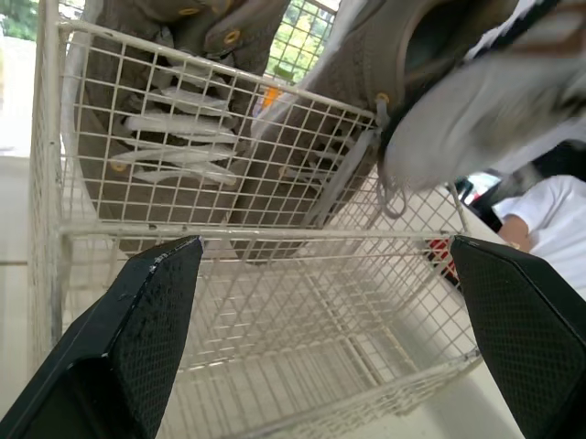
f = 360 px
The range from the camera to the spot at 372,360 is 289 millimeters.
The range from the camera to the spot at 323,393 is 247 millimeters.
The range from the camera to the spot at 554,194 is 1070 millimeters.
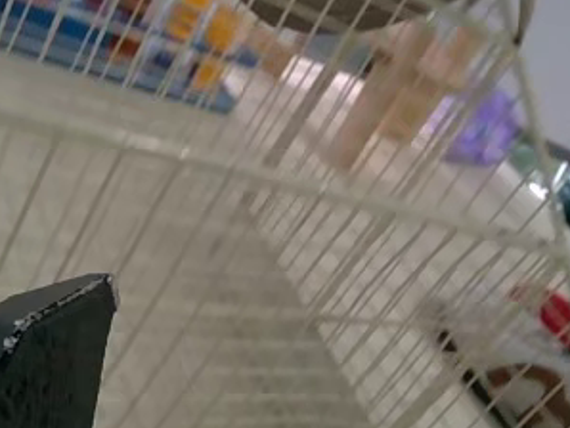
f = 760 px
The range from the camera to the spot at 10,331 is 74 millimeters.
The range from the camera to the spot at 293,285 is 370 millimeters.
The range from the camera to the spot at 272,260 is 376 millimeters.
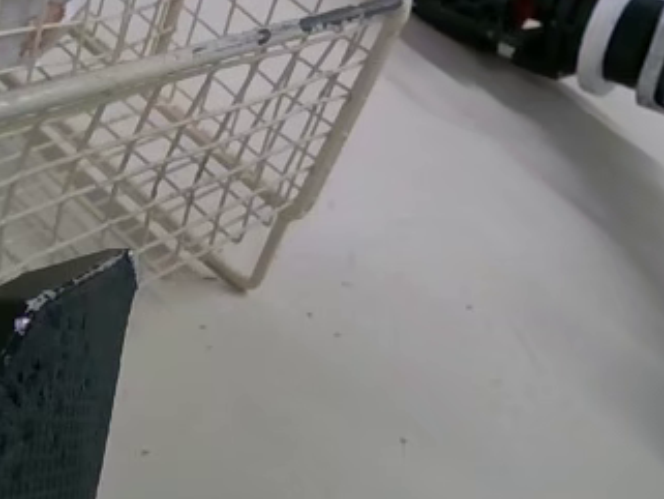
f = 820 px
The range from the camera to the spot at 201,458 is 189 millimeters.
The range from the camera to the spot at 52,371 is 74 millimeters.
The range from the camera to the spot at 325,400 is 217 millimeters.
